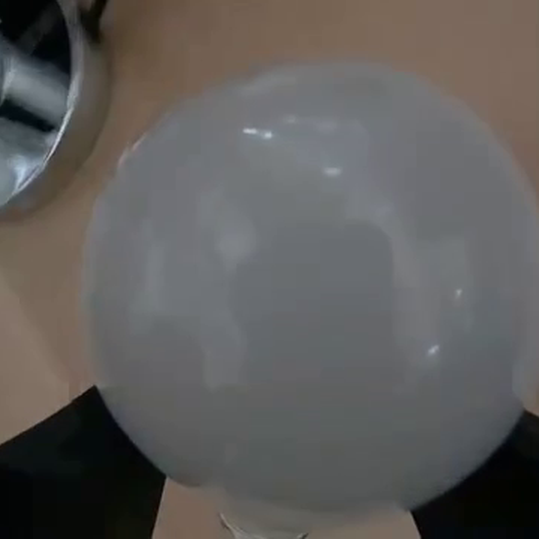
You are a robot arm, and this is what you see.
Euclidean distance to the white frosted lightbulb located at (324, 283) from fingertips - 5.2 cm.
